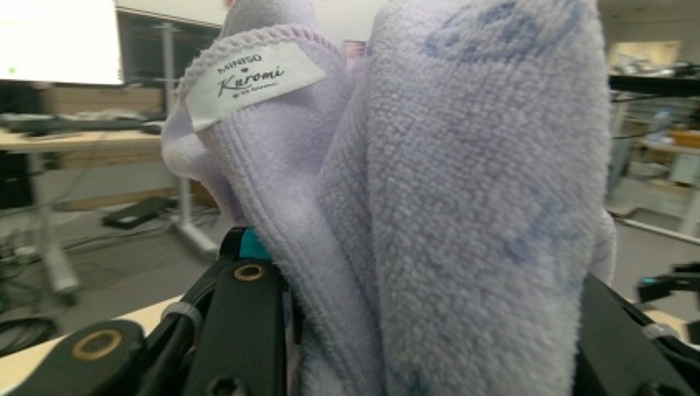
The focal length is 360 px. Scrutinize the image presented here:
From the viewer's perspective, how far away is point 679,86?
2.943ft

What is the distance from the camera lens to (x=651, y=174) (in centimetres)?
359.0

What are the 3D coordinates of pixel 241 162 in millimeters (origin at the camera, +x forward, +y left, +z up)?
(82, 25, 8)

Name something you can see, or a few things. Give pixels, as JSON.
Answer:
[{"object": "lilac towel", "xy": [461, 205]}, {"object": "white label", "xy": [255, 83]}]

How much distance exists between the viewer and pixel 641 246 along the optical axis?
2469 millimetres

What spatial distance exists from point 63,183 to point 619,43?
14.289ft

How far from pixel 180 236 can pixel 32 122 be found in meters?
0.894

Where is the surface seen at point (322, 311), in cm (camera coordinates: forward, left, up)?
(7.4, 0.6, -2.3)

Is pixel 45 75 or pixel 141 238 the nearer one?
pixel 45 75

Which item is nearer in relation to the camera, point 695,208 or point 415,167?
point 415,167

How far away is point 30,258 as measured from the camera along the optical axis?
5.311ft

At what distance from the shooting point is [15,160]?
1.434m

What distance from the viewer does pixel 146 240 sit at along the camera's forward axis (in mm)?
1916

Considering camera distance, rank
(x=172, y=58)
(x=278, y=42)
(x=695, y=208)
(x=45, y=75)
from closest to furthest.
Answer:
(x=278, y=42)
(x=45, y=75)
(x=172, y=58)
(x=695, y=208)

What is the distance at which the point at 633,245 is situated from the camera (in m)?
2.497

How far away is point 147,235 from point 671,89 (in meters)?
2.260

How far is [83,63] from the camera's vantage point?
1.376 meters

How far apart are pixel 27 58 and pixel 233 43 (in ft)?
5.540
